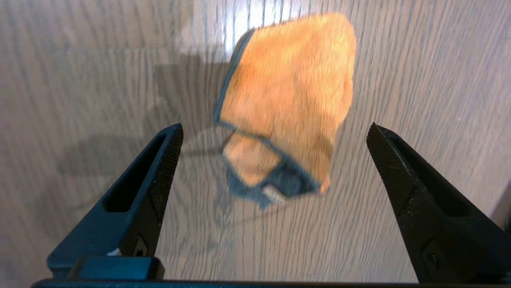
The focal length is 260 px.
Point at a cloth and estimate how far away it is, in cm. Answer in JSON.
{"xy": [287, 91], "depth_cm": 20.2}
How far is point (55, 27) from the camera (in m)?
0.184
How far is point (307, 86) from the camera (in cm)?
19.9
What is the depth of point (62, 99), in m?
0.205
